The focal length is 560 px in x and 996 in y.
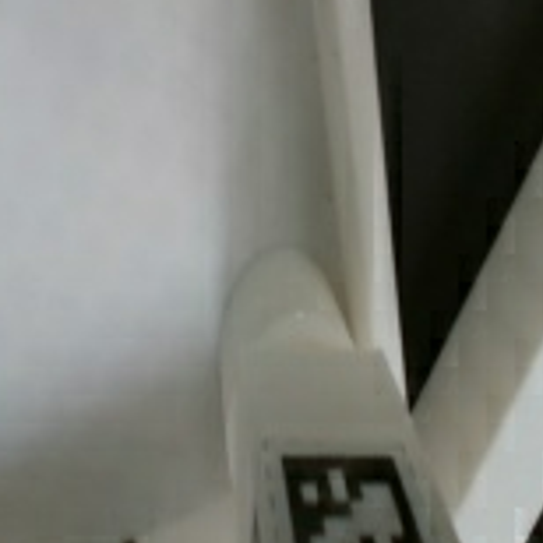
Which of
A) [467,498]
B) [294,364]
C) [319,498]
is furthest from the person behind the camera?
[467,498]

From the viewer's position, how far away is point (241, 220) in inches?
5.62

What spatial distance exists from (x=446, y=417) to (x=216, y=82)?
80 millimetres

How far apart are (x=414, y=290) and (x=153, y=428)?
0.249 ft

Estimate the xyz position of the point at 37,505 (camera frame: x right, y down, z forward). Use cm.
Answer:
(-6.1, 3.4, 14.8)

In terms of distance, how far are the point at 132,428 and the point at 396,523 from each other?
8.5cm

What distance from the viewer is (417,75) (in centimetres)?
14.7

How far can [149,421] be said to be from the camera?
14.9 centimetres

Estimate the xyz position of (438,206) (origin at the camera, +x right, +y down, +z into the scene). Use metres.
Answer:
(0.047, -0.010, 0.155)

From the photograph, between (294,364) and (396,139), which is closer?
(294,364)

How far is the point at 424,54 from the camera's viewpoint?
0.479ft

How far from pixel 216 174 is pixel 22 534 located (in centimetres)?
7.4

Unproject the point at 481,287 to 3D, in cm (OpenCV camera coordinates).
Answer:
(6.0, 0.3, 15.8)

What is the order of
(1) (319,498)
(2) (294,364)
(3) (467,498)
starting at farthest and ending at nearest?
(3) (467,498), (2) (294,364), (1) (319,498)

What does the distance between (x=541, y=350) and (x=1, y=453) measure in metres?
0.135

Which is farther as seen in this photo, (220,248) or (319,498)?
(220,248)

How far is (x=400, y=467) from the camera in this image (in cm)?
9.3

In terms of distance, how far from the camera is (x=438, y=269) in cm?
15.8

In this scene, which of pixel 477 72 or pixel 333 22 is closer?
pixel 333 22

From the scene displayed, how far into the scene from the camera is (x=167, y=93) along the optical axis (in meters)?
0.134

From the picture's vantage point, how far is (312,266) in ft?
0.474

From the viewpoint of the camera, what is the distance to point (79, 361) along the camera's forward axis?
0.142 m

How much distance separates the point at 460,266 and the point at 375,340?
0.048 metres
